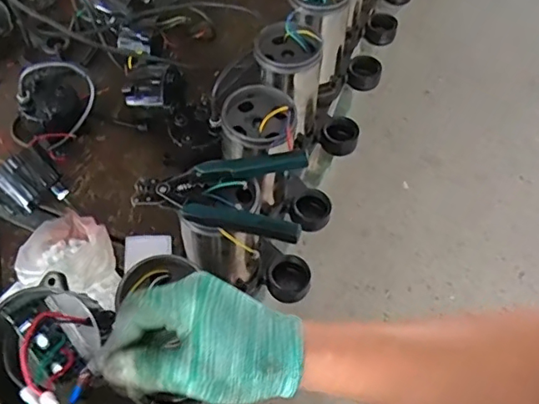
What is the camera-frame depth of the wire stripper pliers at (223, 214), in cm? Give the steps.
Opposite edges: (132, 203), (307, 156)
Actual span across the view ≈ 19.1 cm
Apparent span = √((307 - 132)² + (203 - 156)²) = 181 px
Focal length ≈ 530 px
Distance from the camera = focal length × actual span / apparent span = 530 × 19.1 / 181 = 55.9 cm
